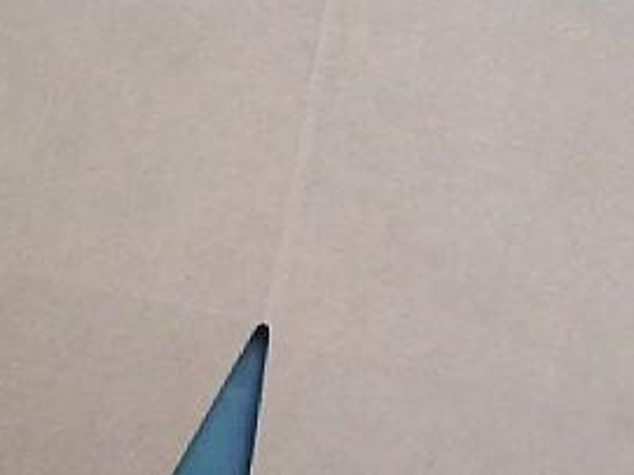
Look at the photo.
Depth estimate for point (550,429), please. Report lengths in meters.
0.294

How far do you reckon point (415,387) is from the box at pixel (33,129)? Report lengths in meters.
0.117

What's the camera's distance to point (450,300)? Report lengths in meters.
0.300

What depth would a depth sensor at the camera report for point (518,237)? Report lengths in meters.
0.308

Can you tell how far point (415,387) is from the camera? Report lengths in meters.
0.292

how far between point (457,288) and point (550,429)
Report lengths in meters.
0.042

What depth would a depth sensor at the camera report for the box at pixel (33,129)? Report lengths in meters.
0.295

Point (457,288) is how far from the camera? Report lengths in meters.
0.301

